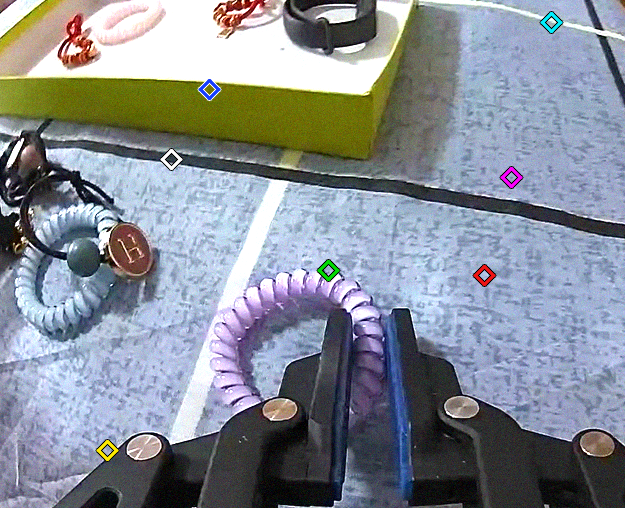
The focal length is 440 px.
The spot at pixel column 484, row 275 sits 14cm from the camera.
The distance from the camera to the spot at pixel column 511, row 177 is 16cm.
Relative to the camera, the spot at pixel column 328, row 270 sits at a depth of 15cm.
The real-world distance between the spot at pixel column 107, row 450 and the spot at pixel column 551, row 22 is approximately 32cm.
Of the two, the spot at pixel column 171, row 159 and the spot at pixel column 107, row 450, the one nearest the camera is the spot at pixel column 107, row 450.
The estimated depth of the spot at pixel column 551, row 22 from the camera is 22cm.
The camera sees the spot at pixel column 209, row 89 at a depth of 16cm.
